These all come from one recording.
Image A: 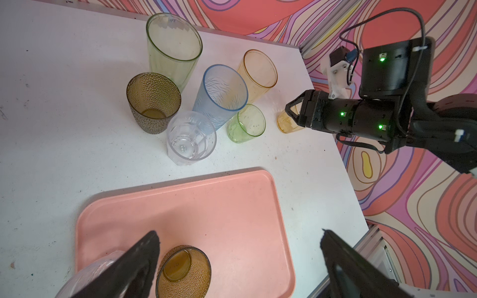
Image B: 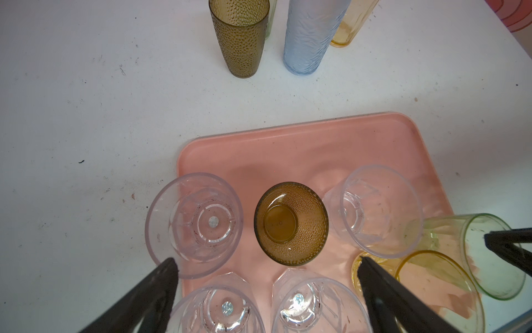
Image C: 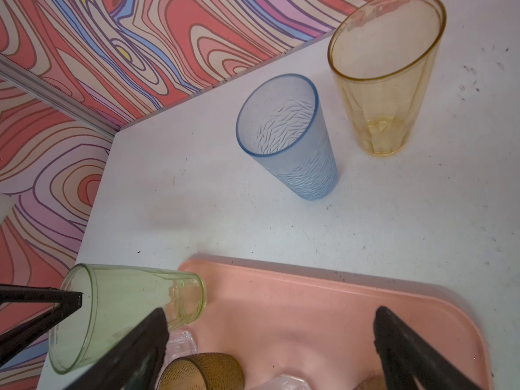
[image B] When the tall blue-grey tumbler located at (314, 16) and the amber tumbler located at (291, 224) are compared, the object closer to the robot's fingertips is the amber tumbler.
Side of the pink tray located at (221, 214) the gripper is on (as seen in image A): right
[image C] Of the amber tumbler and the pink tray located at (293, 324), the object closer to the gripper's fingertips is the pink tray.
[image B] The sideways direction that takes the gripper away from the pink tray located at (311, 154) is left.
